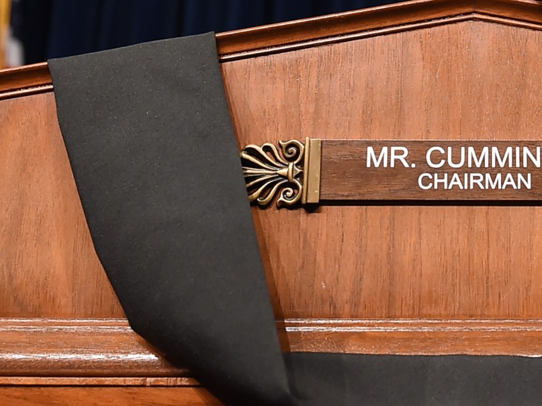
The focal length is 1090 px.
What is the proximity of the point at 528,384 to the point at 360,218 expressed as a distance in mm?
214

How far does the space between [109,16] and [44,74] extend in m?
2.03

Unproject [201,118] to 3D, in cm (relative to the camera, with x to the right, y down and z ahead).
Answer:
(-6, -8, 104)

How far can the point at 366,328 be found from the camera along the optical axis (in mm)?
967

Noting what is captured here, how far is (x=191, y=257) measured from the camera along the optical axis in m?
0.97

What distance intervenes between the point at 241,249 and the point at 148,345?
0.38 ft

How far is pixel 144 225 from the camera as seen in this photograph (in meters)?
1.00

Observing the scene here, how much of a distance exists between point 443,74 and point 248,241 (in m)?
0.24

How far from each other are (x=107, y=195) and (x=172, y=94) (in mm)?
112

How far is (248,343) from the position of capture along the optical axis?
2.99 ft

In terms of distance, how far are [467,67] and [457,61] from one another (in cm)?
1

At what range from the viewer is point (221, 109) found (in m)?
1.03

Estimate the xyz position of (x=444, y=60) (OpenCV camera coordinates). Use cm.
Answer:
(16, -13, 101)

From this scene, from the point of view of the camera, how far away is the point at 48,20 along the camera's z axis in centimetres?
313

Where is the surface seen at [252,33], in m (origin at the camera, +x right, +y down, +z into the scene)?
(-0.02, -0.16, 1.06)

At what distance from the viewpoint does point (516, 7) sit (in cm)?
101

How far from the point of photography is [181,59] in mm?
1068

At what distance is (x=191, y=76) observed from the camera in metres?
1.06
